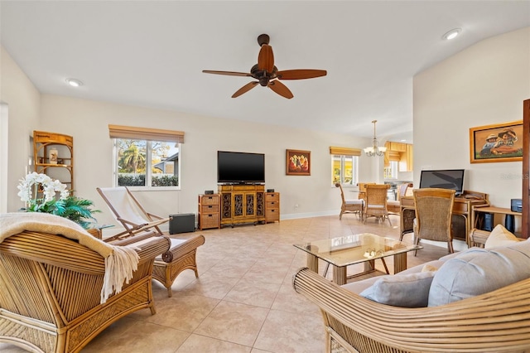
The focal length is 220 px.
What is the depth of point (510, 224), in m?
2.605
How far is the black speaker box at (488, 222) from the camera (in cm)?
275.8
